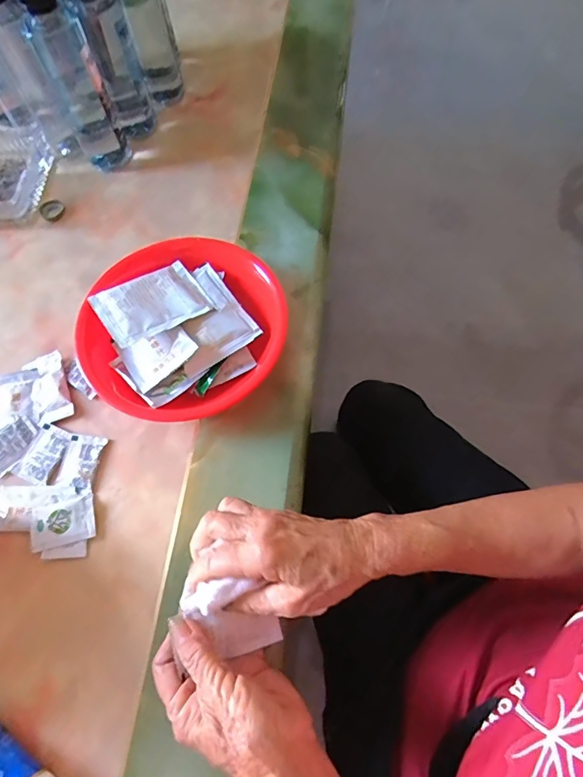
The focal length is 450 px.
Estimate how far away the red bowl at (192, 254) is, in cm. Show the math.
Edge pixels: (74, 329), (287, 329)
True span ≈ 20.2 cm
Span in the image = 287 - 74 = 213 px
Depth = focal length · true span / span in the image = 450 · 20.2 / 213 = 42.7 cm
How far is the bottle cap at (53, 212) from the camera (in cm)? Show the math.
Edge pixels: (38, 211), (65, 211)
True span ≈ 3.1 cm
Span in the image = 65 - 38 = 27 px
Depth = focal length · true span / span in the image = 450 · 3.1 / 27 = 51.7 cm
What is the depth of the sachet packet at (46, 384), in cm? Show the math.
Edge pixels: (39, 357), (55, 422)
True span ≈ 6.3 cm
Span in the image = √((55 - 39)² + (422 - 357)²) = 67 px
Depth = focal length · true span / span in the image = 450 · 6.3 / 67 = 42.3 cm
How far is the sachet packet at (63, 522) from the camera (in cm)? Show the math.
Edge pixels: (30, 530), (94, 513)
True span ≈ 5.5 cm
Span in the image = √((94 - 30)² + (530 - 513)²) = 66 px
Depth = focal length · true span / span in the image = 450 · 5.5 / 66 = 37.5 cm
